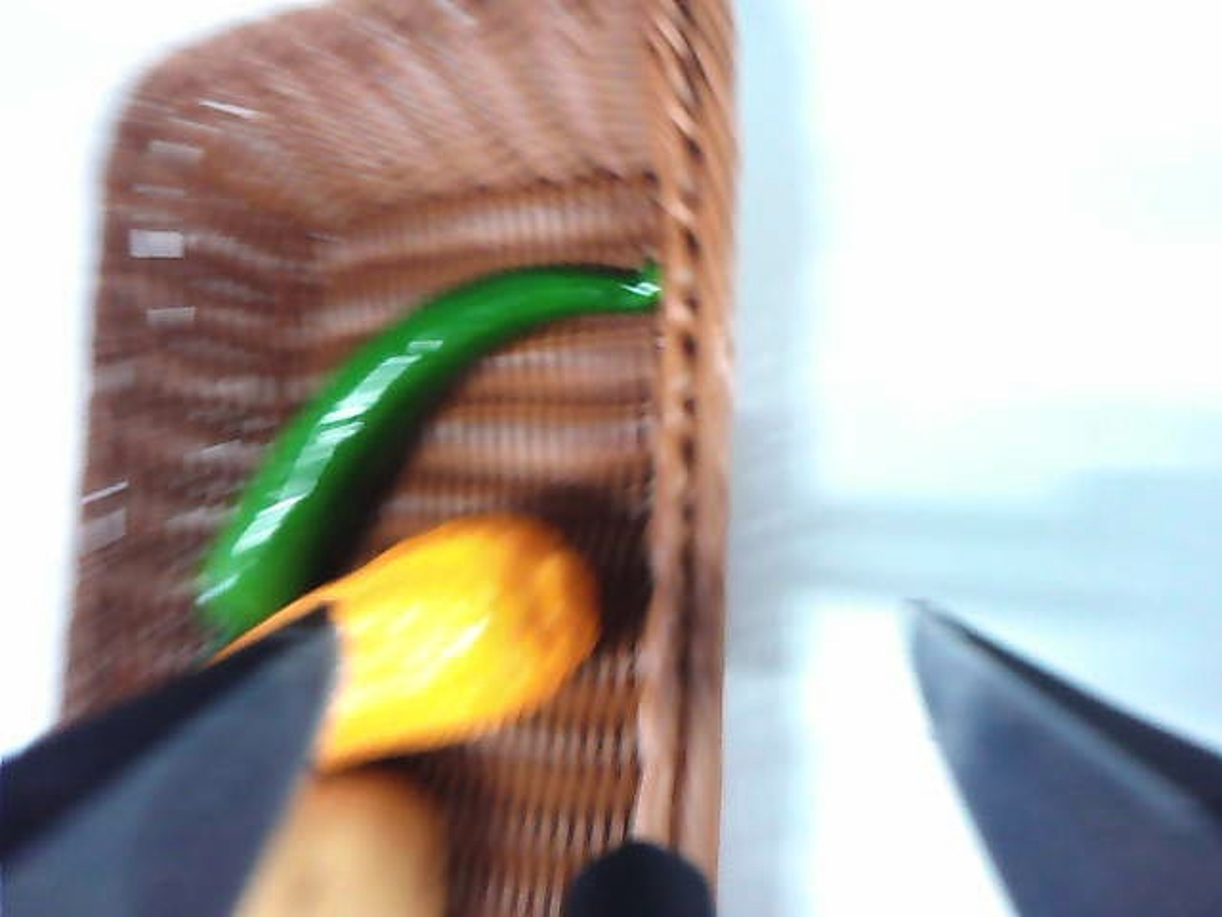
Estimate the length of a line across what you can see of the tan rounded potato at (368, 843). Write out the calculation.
Physical span ≈ 1.1 cm
Opposite edges: (270, 843), (445, 843)
Apparent span = 445 − 270 = 175 px
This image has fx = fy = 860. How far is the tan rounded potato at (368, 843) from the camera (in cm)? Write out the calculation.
Distance from the camera = focal length × physical span / apparent span = 860 × 1.1 / 175 = 5.4 cm
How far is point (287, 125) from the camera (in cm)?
24.7
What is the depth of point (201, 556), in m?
0.264
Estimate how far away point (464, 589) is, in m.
0.193
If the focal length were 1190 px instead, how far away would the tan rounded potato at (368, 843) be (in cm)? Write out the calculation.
Distance from the camera = focal length × physical span / apparent span = 1190 × 1.1 / 175 = 7.5 cm
